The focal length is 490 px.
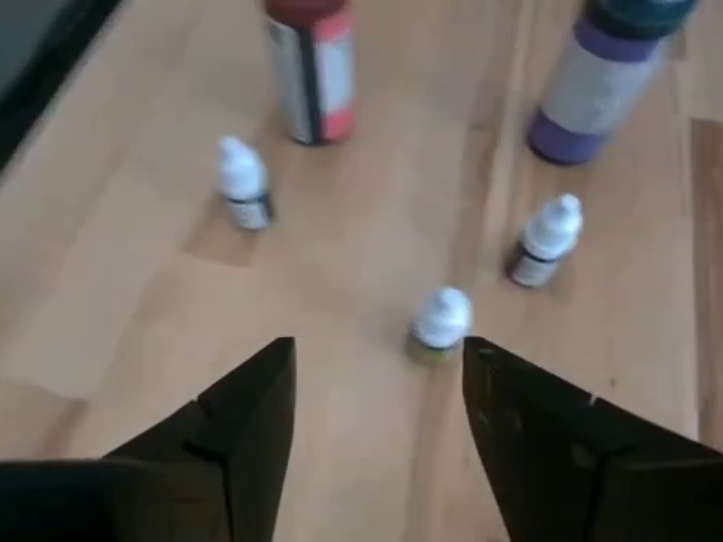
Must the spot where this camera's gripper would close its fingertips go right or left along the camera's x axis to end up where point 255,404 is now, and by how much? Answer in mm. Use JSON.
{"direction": "left", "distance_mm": 21}

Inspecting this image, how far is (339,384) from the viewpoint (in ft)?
0.611

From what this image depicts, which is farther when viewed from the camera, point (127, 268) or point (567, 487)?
point (127, 268)

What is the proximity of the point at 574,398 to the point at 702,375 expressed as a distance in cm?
15.1

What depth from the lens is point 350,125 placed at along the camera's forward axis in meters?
0.234

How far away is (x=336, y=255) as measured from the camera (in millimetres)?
211

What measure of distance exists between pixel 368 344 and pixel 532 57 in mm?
183

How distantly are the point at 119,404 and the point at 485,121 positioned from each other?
208 mm

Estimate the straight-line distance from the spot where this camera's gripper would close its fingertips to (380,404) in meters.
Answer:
0.080

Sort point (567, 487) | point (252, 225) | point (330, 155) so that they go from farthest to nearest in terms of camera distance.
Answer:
point (330, 155) > point (252, 225) > point (567, 487)

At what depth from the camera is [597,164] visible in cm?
23.3

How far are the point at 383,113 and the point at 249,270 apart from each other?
0.347 feet

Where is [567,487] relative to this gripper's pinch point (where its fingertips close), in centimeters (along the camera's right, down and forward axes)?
(2.3, 1.0, -4.2)

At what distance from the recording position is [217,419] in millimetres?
67

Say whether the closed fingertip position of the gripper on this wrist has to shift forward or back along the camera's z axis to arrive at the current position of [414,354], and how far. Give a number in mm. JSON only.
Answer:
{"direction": "forward", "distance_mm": 82}

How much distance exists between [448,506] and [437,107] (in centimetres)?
18.2

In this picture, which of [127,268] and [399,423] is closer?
[399,423]

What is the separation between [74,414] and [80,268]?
6.3 cm

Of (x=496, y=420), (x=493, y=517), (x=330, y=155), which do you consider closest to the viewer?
(x=496, y=420)

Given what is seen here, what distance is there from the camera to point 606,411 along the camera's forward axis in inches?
2.81

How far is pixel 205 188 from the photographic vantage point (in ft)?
0.740

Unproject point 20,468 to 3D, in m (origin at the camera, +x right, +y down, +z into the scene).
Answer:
(-0.025, 0.014, 0.034)

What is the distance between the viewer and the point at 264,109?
0.248m

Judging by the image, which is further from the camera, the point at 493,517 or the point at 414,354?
the point at 414,354

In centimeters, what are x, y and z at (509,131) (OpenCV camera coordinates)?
(7.2, -6.8, 24.2)

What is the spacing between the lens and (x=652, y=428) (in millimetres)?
67

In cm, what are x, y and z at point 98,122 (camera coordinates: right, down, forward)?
(-13.5, -7.6, 24.3)
